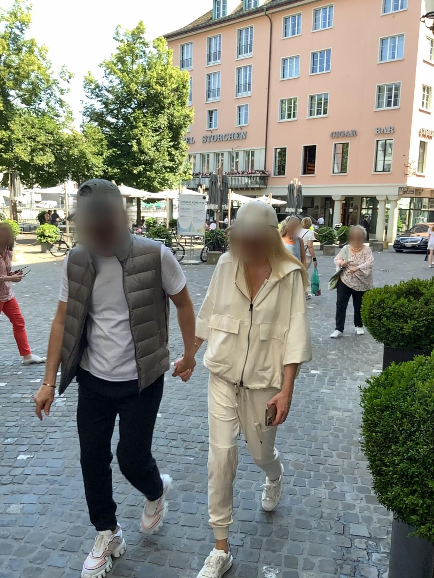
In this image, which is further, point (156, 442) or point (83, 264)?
point (156, 442)

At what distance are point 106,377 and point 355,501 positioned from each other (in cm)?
163

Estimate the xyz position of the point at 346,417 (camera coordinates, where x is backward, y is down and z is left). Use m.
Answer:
(-3.92, 1.06, -1.04)

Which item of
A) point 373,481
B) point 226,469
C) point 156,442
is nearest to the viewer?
point 373,481

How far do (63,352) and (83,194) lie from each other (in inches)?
28.0

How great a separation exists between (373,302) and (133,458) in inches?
103

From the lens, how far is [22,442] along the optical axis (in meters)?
3.44

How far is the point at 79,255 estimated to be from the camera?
2.07m

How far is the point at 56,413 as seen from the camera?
3979 mm

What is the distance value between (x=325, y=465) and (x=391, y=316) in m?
1.35

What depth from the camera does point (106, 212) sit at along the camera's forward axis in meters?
1.83

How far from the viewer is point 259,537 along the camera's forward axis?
7.99ft

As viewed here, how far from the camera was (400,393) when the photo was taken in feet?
5.35

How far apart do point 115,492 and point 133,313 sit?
4.42 ft

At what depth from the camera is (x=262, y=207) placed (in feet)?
6.63

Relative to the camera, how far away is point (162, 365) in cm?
211

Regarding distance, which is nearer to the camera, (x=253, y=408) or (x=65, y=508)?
(x=253, y=408)

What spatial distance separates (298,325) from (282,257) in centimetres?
31

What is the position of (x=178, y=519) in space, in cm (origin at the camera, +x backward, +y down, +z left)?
(-255, 123, 21)

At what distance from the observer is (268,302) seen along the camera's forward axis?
2.12 metres

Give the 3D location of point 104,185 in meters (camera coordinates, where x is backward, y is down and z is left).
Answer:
(-1.83, -0.39, 0.43)

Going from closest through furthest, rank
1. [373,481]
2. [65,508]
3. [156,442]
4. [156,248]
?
[373,481], [156,248], [65,508], [156,442]

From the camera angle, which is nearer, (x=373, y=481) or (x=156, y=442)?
(x=373, y=481)
